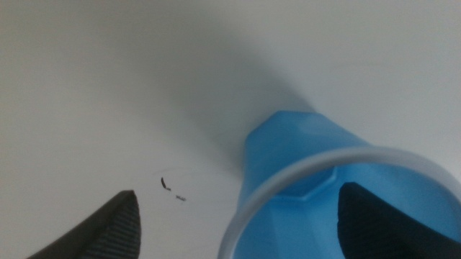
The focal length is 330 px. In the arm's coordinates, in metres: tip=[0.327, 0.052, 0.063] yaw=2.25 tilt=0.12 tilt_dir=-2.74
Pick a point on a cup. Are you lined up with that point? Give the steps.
Cup: at (289, 155)
Going straight down, the gripper lands at: (237, 162)
Gap right in the image ≈ 0.026 m
Gap up in the image ≈ 0.003 m
Image right, in the arm's axes = (cos(yaw), sin(yaw)) = (cos(2.25), sin(2.25)) = (-0.628, 0.778)
Image up, in the arm's axes = (-sin(yaw), cos(yaw)) = (-0.778, -0.628)
Move = gap right × image right + gap up × image up = 0.026 × (-0.628, 0.778) + 0.003 × (-0.778, -0.628) = (-0.019, 0.018) m
Target = tip + move = (0.327, 0.052) + (-0.019, 0.018) = (0.308, 0.070) m
Length of the move = √((-0.019)² + 0.018²) = 0.026 m
Lined up (within 0.02 m)? 0.026 ≥ 0.02, so no
